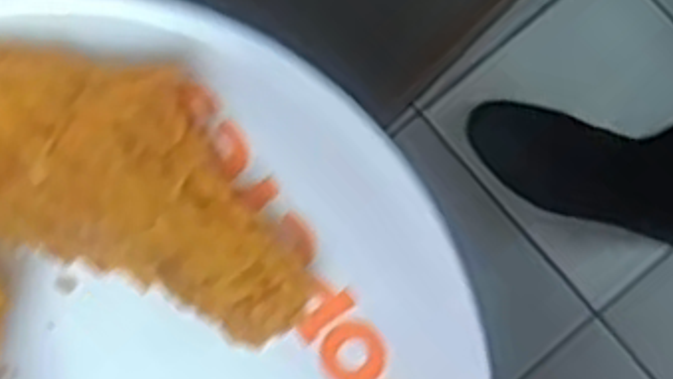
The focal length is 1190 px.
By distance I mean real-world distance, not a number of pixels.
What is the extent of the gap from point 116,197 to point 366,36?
514mm

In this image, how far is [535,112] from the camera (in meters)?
1.35

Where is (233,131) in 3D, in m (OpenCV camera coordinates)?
(-0.028, -0.016, 0.328)

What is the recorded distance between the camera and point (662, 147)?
1332 mm

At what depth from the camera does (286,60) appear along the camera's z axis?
0.31m

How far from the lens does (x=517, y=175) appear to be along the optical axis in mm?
1368

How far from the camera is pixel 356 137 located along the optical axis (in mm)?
314

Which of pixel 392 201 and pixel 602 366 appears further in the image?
pixel 602 366

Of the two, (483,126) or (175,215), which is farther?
(483,126)

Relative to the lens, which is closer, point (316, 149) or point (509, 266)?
point (316, 149)

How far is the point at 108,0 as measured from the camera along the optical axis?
313mm

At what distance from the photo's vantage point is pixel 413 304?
316 mm

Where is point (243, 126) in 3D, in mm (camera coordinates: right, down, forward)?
(-25, -17, 325)

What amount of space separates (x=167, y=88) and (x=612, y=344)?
1.16 m

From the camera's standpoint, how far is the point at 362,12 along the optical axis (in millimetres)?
780

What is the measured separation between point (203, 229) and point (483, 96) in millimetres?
1073

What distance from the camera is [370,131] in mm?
313

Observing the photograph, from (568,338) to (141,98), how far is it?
3.794 feet

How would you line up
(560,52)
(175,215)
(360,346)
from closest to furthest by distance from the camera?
(175,215), (360,346), (560,52)

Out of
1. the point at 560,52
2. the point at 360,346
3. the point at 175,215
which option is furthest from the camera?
the point at 560,52

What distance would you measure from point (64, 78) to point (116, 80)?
0.01 meters

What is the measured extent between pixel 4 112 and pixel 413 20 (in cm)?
53.3

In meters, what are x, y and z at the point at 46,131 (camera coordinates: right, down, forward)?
(-0.069, -0.014, 0.280)
